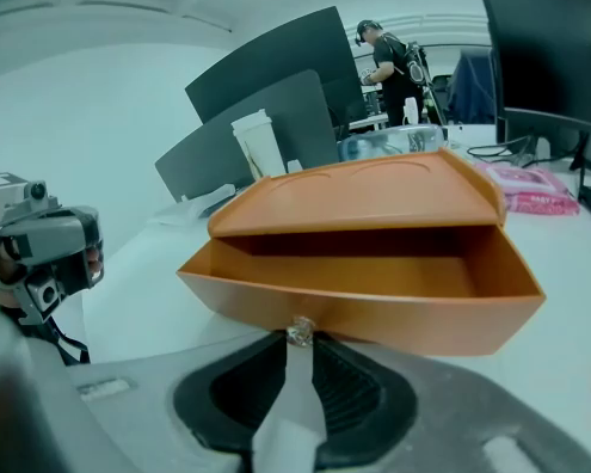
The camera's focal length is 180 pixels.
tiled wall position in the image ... no tiled wall in view
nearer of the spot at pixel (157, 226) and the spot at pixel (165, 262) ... spot at pixel (165, 262)
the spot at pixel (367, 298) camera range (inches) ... 3.6
